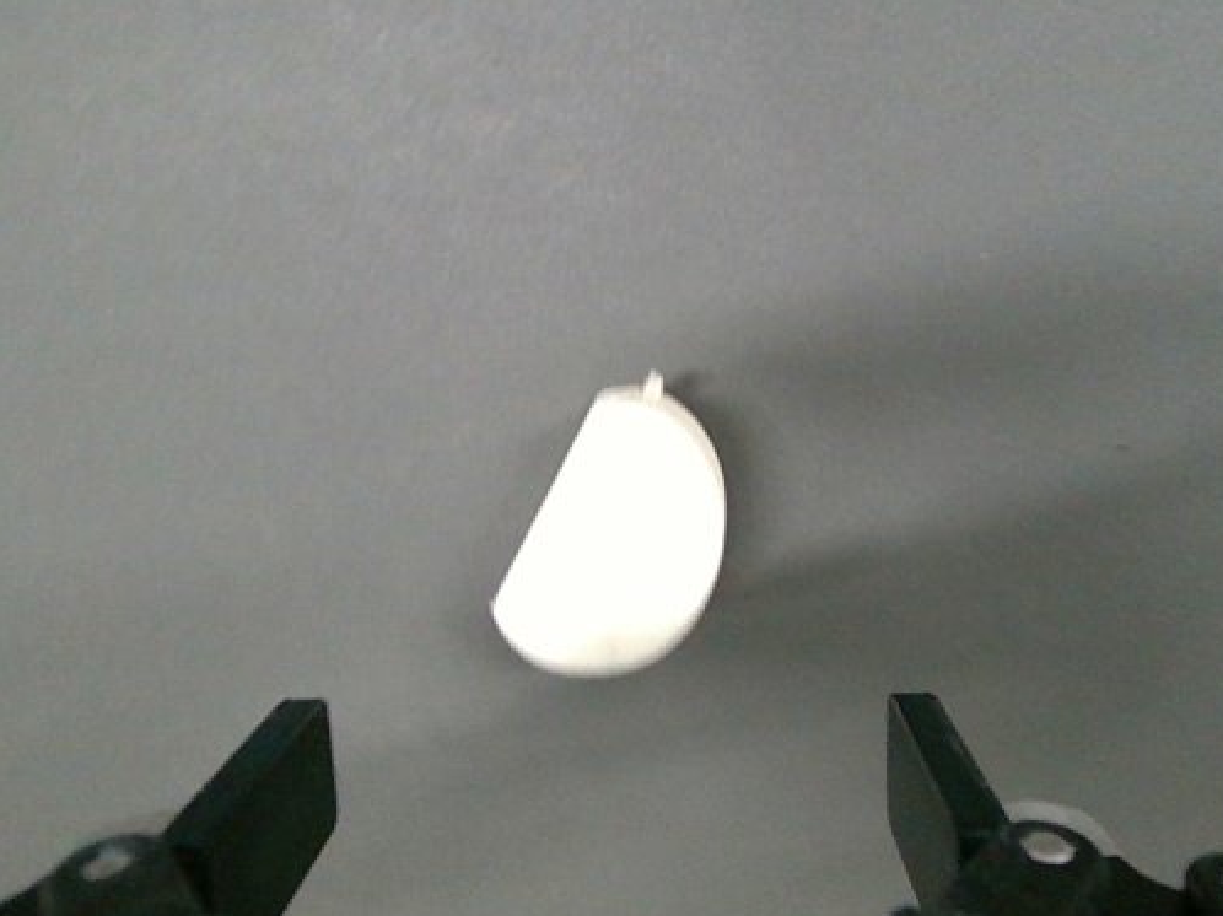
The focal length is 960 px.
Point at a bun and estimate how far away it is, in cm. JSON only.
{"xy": [615, 531], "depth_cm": 22.2}
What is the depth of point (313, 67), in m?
0.22
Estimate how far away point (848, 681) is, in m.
0.25
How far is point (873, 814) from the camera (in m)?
0.26
